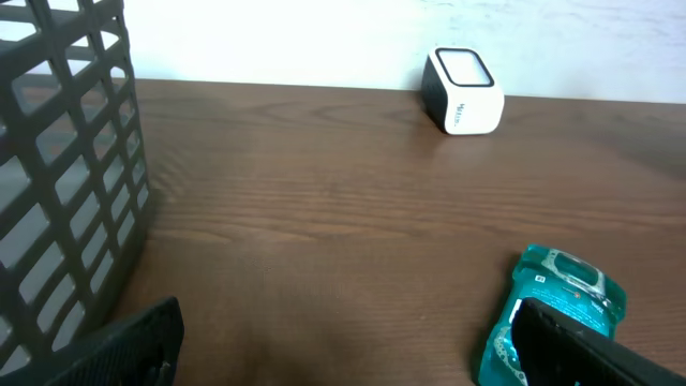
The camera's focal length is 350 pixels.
Prompt: Compared with the jaws, is the teal pack on the left or the right?
Response: Right.

